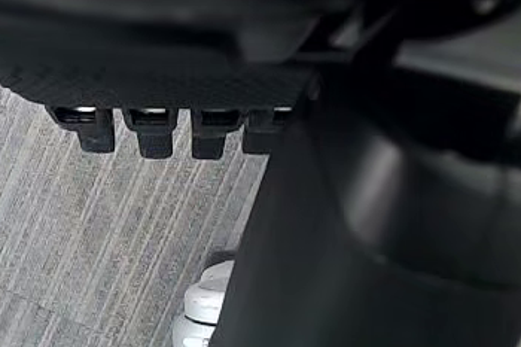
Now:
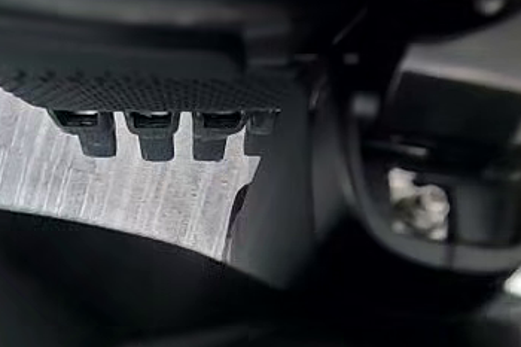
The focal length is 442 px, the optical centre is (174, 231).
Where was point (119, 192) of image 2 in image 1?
[26, 129]
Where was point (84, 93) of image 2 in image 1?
on the gripper
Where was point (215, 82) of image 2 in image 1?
on the gripper
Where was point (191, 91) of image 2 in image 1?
on the gripper
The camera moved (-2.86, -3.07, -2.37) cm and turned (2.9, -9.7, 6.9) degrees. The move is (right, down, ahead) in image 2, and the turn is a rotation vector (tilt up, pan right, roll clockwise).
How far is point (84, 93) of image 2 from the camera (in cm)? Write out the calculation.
In image 1: it moves with the camera, so can't triangulate
Depth by eye ≈ 7.8 cm
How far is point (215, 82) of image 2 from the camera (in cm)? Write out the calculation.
In image 1: it moves with the camera, so can't triangulate
Depth by eye ≈ 6.6 cm
